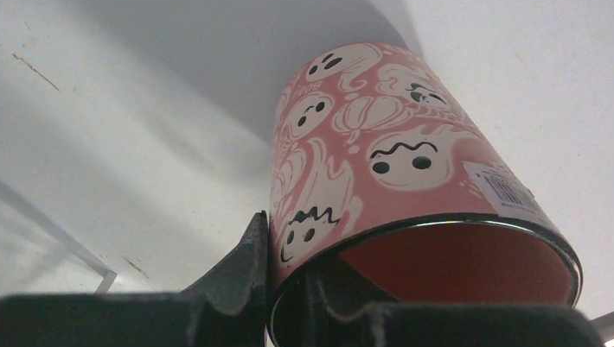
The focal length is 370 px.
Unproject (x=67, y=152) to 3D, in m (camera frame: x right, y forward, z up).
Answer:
(-0.141, 0.211, 0.012)

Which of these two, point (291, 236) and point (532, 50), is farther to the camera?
point (532, 50)

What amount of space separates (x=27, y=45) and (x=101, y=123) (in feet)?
0.164

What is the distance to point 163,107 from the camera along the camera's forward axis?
0.656 feet

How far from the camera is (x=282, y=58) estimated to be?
0.190 m

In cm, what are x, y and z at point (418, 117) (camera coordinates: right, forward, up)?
(3.5, 12.0, 1.8)

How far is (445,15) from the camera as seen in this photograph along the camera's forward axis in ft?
0.601

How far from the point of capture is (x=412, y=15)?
7.18 inches

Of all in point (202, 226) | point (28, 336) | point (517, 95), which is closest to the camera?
point (28, 336)

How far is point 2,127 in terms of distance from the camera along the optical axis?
0.662 feet

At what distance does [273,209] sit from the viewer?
0.131 metres

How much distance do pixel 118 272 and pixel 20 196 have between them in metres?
0.081

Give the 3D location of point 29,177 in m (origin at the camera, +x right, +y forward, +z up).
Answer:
(-0.170, 0.219, -0.002)

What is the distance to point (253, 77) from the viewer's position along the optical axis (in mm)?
194

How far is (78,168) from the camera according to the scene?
0.713 ft

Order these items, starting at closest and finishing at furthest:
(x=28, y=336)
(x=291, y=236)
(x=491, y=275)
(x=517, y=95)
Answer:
(x=28, y=336)
(x=291, y=236)
(x=491, y=275)
(x=517, y=95)

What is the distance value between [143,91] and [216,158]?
2.12 inches

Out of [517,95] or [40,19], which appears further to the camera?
[517,95]

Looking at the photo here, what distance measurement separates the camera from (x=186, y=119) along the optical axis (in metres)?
0.205

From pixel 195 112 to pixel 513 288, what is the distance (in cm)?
16.8

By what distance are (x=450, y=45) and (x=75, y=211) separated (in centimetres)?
24.3

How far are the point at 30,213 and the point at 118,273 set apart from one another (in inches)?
2.76
